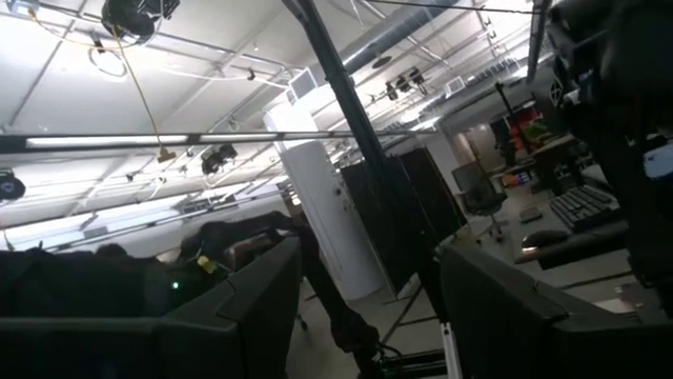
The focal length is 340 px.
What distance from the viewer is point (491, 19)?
15.534 ft

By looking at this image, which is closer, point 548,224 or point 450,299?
point 450,299

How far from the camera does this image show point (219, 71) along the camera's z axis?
3.558 metres

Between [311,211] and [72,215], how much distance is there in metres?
3.266

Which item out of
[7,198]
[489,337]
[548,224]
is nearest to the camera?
[489,337]

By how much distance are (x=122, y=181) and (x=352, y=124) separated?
505.1 centimetres

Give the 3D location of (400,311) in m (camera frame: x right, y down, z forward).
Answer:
(0.734, 1.375, 3.891)

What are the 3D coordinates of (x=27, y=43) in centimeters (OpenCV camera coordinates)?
(-212.5, -101.5, 232.3)

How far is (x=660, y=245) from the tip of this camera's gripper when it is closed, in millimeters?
618

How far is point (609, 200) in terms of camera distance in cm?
101.0

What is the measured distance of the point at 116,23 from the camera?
85.28 inches

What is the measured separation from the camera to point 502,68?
485.0cm

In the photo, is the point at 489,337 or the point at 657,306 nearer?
the point at 489,337

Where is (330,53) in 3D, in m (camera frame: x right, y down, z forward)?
(-0.012, -0.297, 0.731)

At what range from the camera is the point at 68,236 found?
4.530 metres

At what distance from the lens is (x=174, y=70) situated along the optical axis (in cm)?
324.3

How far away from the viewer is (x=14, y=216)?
13.520 feet

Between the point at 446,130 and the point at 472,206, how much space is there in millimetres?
1193

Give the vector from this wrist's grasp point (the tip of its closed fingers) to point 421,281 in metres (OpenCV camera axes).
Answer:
(0.168, 0.171, 0.602)

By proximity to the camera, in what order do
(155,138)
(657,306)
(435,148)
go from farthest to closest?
(435,148), (155,138), (657,306)

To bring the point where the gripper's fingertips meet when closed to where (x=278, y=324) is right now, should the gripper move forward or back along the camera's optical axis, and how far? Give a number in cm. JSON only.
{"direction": "back", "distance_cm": 3.1}

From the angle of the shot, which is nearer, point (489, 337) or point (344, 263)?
point (489, 337)

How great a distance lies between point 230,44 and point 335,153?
7.711 feet

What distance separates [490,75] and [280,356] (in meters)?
5.566

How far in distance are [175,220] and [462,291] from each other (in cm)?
540.8

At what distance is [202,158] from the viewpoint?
5.083m

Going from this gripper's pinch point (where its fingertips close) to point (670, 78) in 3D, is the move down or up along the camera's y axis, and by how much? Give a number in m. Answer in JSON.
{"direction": "up", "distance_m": 0.093}
